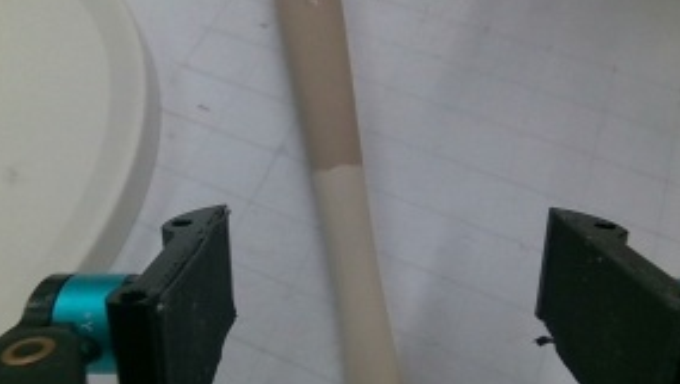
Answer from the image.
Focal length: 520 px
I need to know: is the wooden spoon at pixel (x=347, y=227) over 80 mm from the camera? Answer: Yes
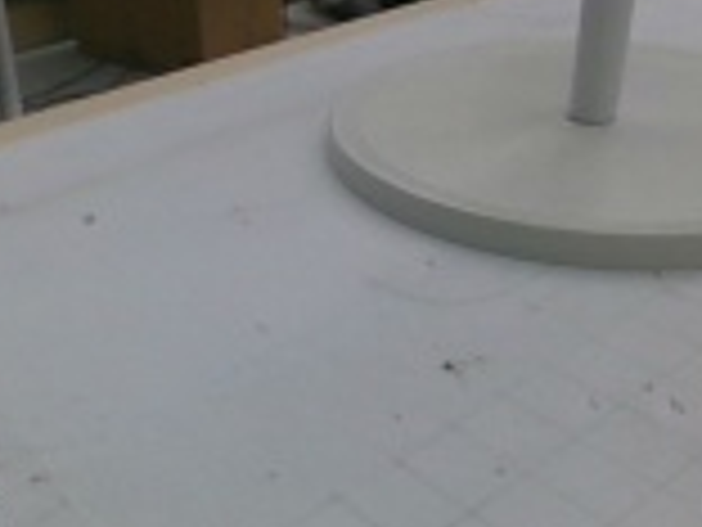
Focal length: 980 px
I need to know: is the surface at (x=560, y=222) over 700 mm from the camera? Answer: No
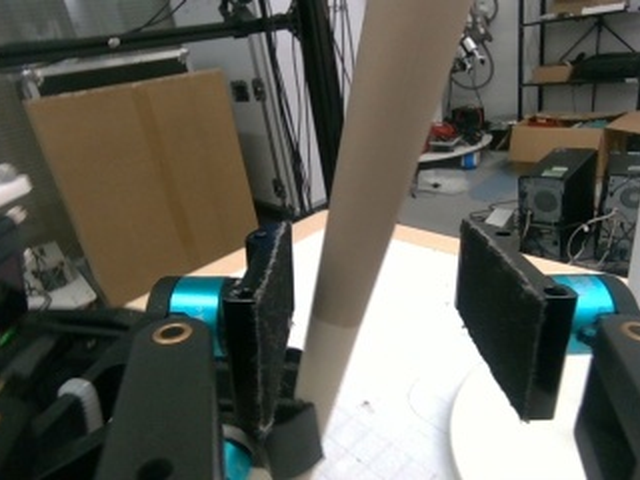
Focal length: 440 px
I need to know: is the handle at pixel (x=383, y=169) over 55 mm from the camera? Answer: Yes
